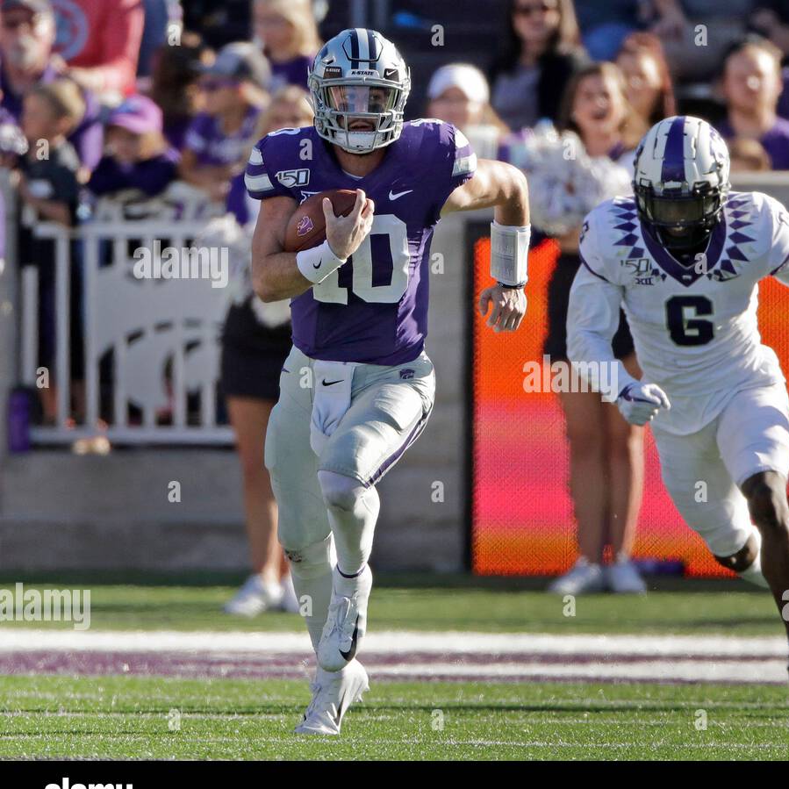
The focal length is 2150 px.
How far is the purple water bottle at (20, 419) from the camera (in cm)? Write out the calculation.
Edge pixels: (20, 386), (18, 452)
True span ~ 37.2 cm
Apparent span = sqrt((20 - 18)**2 + (452 - 386)**2) = 66 px
Depth = focal length * true span / apparent span = 2150 * 37.2 / 66 = 1211.8 cm
